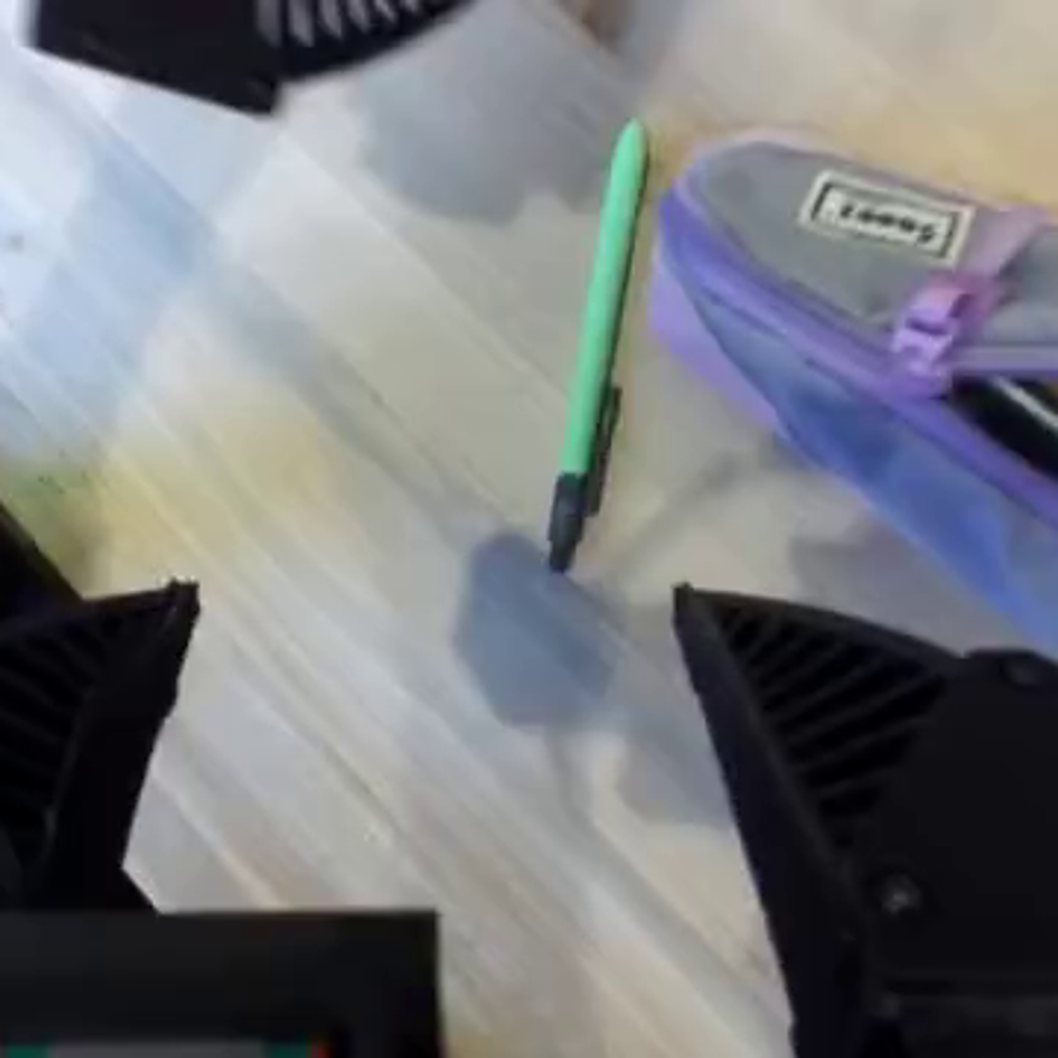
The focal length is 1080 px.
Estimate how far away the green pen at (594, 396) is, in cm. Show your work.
True span ≈ 14.5 cm
Edge pixels: (566, 569), (640, 126)
Span in pixels = √((640 − 566)² + (569 − 126)²) = 449 px
Depth = focal length × true span / span in pixels = 1080 × 14.5 / 449 = 34.9 cm
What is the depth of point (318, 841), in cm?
41.2
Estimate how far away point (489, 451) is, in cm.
37.3
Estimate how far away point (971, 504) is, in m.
0.27
